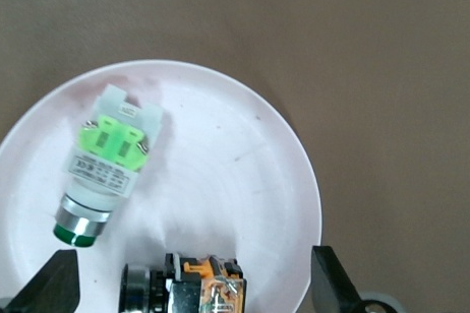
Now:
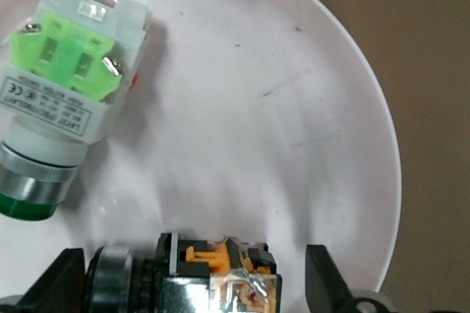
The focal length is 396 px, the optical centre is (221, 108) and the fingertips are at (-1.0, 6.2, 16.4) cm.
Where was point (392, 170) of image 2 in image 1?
[316, 210]
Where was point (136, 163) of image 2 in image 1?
[148, 205]
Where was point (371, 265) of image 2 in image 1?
[304, 272]
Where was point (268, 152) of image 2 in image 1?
[237, 198]
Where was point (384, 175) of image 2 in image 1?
[312, 213]
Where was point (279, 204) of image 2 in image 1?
[244, 232]
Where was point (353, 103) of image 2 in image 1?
[292, 166]
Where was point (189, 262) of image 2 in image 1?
[187, 272]
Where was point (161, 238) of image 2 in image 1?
[166, 256]
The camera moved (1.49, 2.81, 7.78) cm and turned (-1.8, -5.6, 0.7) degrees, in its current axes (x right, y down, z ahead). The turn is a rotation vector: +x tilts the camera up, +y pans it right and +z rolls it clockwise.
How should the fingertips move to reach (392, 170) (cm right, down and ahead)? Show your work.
Match in image 1: (316, 210)
Lens distortion: small
Corrected for the turn = (316, 210) rotated by (1.8, 5.6, -0.7) degrees = (358, 198)
Parallax in x = 358 - 392 = -34 px
Pixels from centre = 358 - 221 = 137 px
Depth = (focal length * move right - pixels from centre * move ahead) / parallax = (396 * 1.49 - 137 * 7.78) / (-34) = (590.04 - 1065.86) / (-34) = -475.82 / (-34) = 14.0 cm
Right of the camera = (x - centre x) * depth / focal length = (392 - 221) * 14.0 / 396 = 6.0 cm
Down from the camera = (y - centre y) * depth / focal length = (170 - 108) * 14.0 / 396 = 2.2 cm
From the fingertips = (right, down, depth) - fingertips = (6.0, 2.2, 14.0) - (-1.0, 6.2, 16.4) = (7.0, -4.0, -2.4) cm
If I closed now, would that point be between the fingertips? no
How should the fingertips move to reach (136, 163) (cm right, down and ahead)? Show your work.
Match in image 1: (148, 205)
Lens distortion: small
Corrected for the turn = (148, 205) rotated by (1.8, 5.6, -0.7) degrees = (189, 191)
Parallax in x = 189 - 136 = 53 px
Pixels from centre = 189 - 221 = -32 px
Depth = (focal length * move right - pixels from centre * move ahead) / parallax = (396 * 1.49 - (-32) * 7.78) / 53 = (590.04 - (-248.96)) / 53 = 839 / 53 = 15.8 cm
Right of the camera = (x - centre x) * depth / focal length = (136 - 221) * 15.8 / 396 = -3.4 cm
Down from the camera = (y - centre y) * depth / focal length = (163 - 108) * 15.8 / 396 = 2.2 cm
From the fingertips = (right, down, depth) - fingertips = (-3.4, 2.2, 15.8) - (-1.0, 6.2, 16.4) = (-2.4, -4.0, -0.6) cm
If I closed now, would that point be between the fingertips? no
